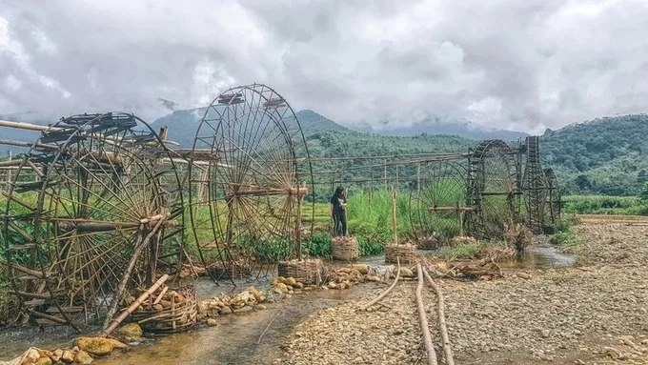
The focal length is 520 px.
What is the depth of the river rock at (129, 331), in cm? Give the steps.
Edges: (118, 330), (143, 335)
Real span ≈ 38.9 cm
Apparent span = √((143 − 118)² + (335 − 330)²) = 25 px
Distance from the camera = focal length × real span / apparent span = 520 × 38.9 / 25 = 809.1 cm
